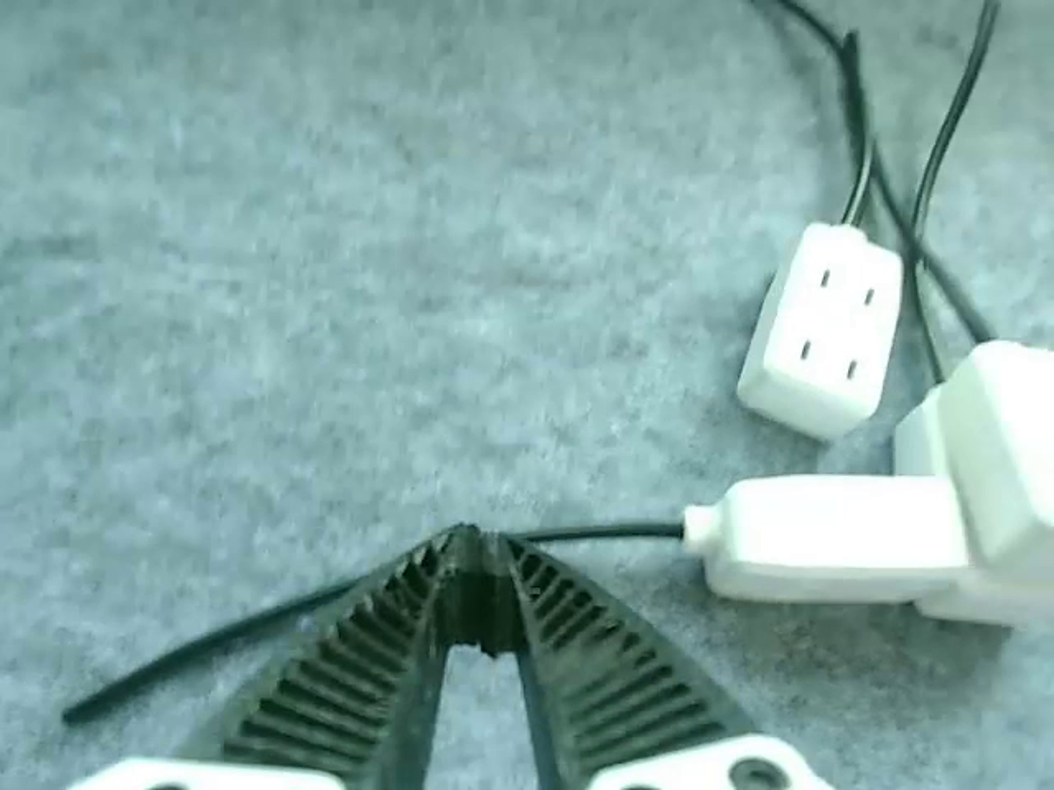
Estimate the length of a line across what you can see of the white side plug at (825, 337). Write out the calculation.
Actual size ~ 5.6 cm
Edge pixels: (797, 428), (860, 230)
Size in the image = sqrt((860 - 797)**2 + (428 - 230)**2) = 208 px
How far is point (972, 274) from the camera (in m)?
0.22
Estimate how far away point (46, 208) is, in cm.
19.1
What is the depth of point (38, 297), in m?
0.18
